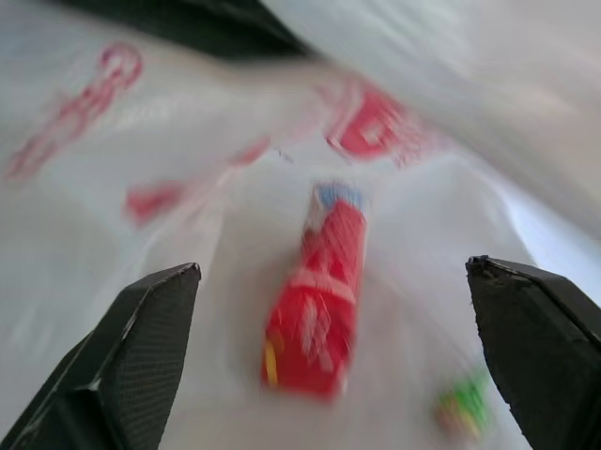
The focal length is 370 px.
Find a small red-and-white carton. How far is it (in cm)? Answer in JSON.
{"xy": [315, 291], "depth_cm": 18.2}
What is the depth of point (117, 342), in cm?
6.4
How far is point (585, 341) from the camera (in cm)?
6.2
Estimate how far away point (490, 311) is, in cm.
8.8
